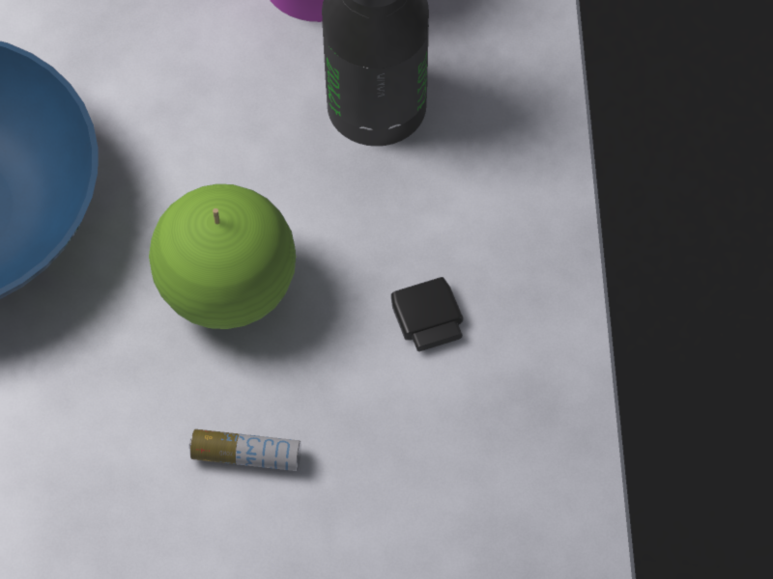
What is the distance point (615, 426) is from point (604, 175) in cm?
103.5

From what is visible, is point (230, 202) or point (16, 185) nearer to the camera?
point (230, 202)

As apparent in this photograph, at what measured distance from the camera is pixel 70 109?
3.166 feet

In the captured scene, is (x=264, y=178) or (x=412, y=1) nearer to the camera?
(x=412, y=1)

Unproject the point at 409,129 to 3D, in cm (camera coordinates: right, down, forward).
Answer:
(1.2, -8.1, 99.1)

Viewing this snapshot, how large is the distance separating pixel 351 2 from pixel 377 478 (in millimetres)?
223

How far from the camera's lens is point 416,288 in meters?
0.945

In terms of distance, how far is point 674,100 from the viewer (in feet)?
6.476

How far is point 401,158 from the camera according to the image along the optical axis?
0.990 metres

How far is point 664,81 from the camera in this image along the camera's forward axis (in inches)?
78.16

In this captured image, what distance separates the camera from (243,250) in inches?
35.24

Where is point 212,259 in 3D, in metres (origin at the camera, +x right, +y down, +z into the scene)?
(-0.080, -0.014, 0.893)

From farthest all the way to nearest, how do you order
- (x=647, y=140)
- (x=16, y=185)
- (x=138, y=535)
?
(x=647, y=140)
(x=16, y=185)
(x=138, y=535)

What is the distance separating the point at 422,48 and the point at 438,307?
125mm

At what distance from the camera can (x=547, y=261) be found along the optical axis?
3.152 ft

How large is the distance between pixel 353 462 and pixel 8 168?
237mm

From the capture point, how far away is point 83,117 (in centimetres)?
95.3
